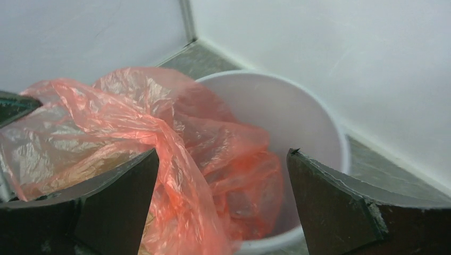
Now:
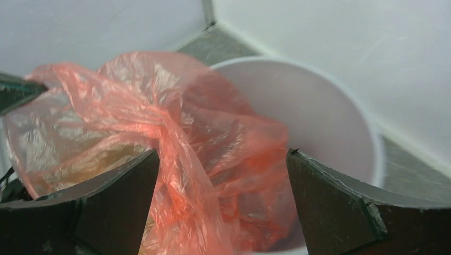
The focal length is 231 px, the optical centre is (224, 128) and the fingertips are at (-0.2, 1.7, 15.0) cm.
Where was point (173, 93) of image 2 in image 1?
[165, 104]
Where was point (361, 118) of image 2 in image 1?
[330, 122]
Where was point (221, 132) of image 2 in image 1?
[209, 137]
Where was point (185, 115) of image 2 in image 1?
[177, 122]
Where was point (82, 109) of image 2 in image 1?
[81, 120]
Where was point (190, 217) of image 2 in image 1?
[186, 210]
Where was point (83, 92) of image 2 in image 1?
[82, 104]
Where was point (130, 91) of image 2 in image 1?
[126, 103]
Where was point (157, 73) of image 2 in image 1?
[150, 86]
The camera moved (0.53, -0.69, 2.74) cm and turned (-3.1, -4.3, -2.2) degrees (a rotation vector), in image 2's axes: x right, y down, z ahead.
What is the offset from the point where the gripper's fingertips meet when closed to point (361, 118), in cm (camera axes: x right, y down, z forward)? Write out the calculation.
Same point in image 1: (330, 122)
Lens distortion: small
Without the rotation = (330, 122) rotated by (3.1, 4.3, 2.2) degrees = (352, 114)
Shift in x = 352 − 361 = -9 px, too small to triangulate
Estimated depth ≈ 24.6 cm
Right of the camera ≈ 14.8 cm
Down from the camera ≈ -1.0 cm
Offset = (right, down, depth) − fingertips = (14.8, -1.0, 24.6) − (-0.2, 1.7, 15.0) = (15.0, -2.7, 9.6) cm
If I closed now, would that point be between the fingertips? no
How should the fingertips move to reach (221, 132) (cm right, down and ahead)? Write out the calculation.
Same point in image 1: (209, 137)
Lens distortion: small
Without the rotation = (209, 137) rotated by (3.1, 4.3, 2.2) degrees = (226, 124)
Shift in y = 124 − 132 = -8 px, too small to triangulate
Estimated depth ≈ 24.9 cm
Right of the camera = (x − centre x) × depth ÷ focal length = (221 − 224) × 24.9 ÷ 231 = -0.3 cm
Down from the camera = (y − centre y) × depth ÷ focal length = (132 − 128) × 24.9 ÷ 231 = 0.4 cm
Offset = (right, down, depth) − fingertips = (-0.3, 0.4, 24.9) − (-0.2, 1.7, 15.0) = (-0.1, -1.3, 9.9) cm
If I closed now, would that point be between the fingertips? no
